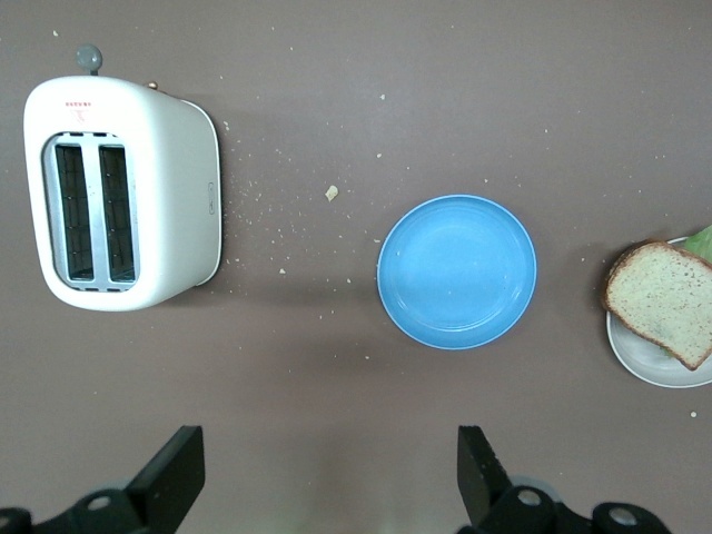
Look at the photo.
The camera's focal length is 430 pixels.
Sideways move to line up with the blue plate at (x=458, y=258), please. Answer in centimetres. 13.8 cm right, approximately.
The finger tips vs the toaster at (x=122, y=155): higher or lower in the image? In the image, the finger tips appear lower than the toaster at (x=122, y=155).
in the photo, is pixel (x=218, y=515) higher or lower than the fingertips Pixel (x=218, y=515) is lower in the photo.
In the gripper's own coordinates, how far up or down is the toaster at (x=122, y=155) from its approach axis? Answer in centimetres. Shift 15.4 cm up.
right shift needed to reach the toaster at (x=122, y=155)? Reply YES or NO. NO.
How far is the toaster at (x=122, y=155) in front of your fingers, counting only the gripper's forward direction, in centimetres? Roughly 27.1 cm.
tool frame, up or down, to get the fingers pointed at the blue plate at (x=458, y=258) It's up.
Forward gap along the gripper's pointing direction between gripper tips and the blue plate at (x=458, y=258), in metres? 0.400 m forward.
